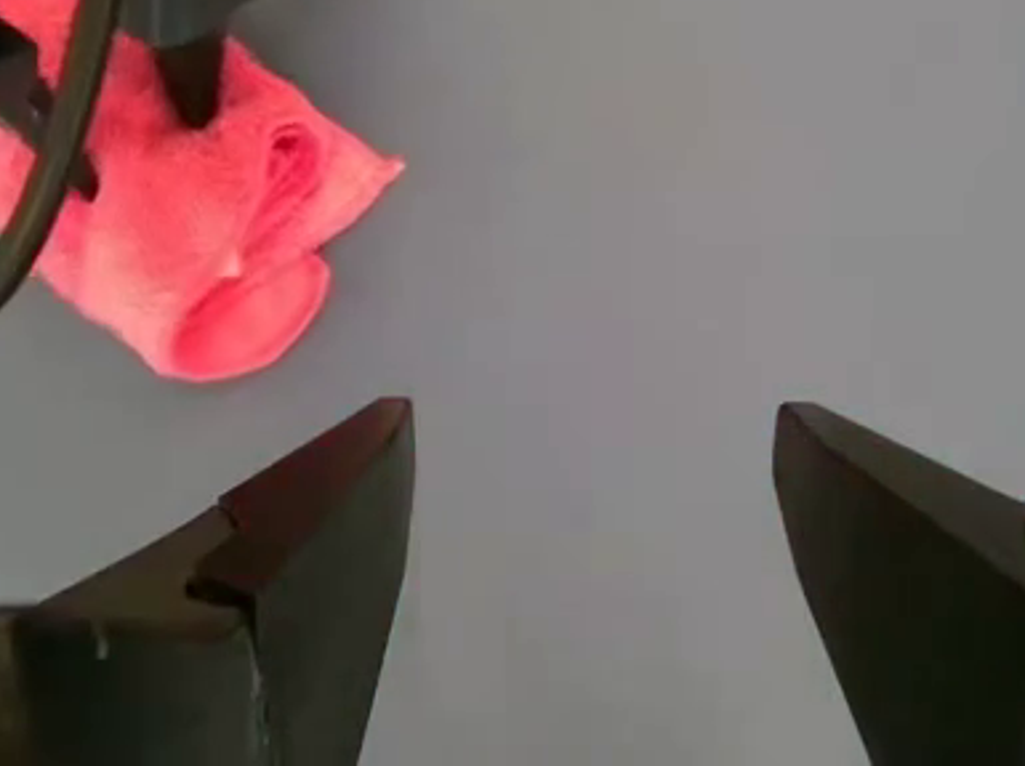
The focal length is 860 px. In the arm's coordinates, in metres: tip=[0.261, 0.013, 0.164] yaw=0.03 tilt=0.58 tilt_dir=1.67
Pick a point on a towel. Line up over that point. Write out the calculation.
Towel: pixel (182, 261)
Going straight down, the gripper lands at: (565, 462)
Gap right in the picture ≈ -0.111 m
Gap up in the picture ≈ 0.056 m
Picture right, in the arm's axes = (cos(yaw), sin(yaw)) = (cos(0.03), sin(0.03)) = (1.000, 0.030)
Picture up, in the arm's axes = (-sin(yaw), cos(yaw)) = (-0.030, 1.000)
Move = gap right × picture right + gap up × picture up = -0.111 × (1.000, 0.030) + 0.056 × (-0.030, 1.000) = (-0.113, 0.053) m
New position = tip + move = (0.261, 0.013) + (-0.113, 0.053) = (0.148, 0.066) m
Distance to move = √((-0.113)² + 0.053²) = 0.125 m
Lined up already (within 0.02 m)? 0.125 ≥ 0.02, so no
